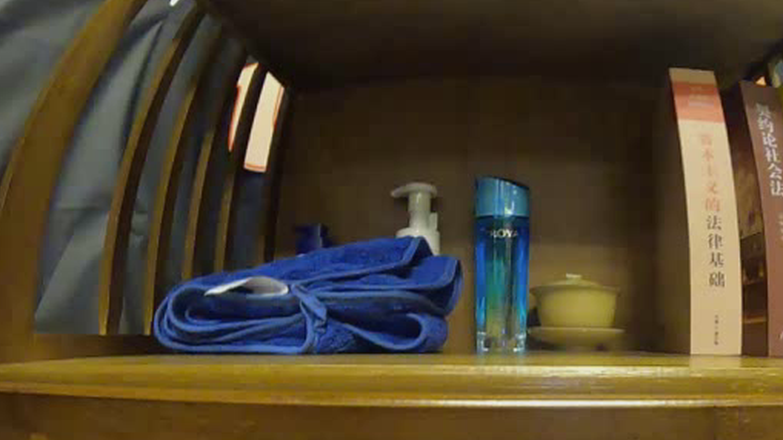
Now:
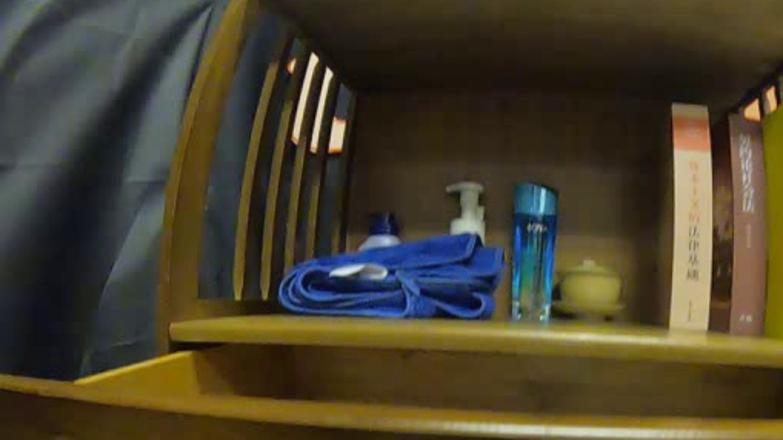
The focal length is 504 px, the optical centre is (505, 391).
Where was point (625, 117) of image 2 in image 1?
[611, 101]
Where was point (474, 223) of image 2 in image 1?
[424, 232]
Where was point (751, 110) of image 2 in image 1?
[761, 82]
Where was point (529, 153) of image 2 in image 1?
[496, 148]
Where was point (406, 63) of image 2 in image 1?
[342, 47]
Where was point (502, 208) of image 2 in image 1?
[461, 213]
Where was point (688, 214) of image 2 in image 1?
[703, 200]
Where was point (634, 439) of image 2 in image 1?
moved
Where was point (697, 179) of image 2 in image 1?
[711, 155]
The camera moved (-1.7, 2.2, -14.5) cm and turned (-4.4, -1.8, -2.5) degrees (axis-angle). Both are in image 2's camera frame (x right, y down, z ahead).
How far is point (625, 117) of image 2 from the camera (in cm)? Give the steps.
Match in image 1: (611, 101)
Lens distortion: too large to triangulate
Estimated depth ~ 61.4 cm
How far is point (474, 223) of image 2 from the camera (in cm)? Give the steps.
Match in image 1: (424, 232)
Lens distortion: too large to triangulate
Estimated depth ~ 62.0 cm
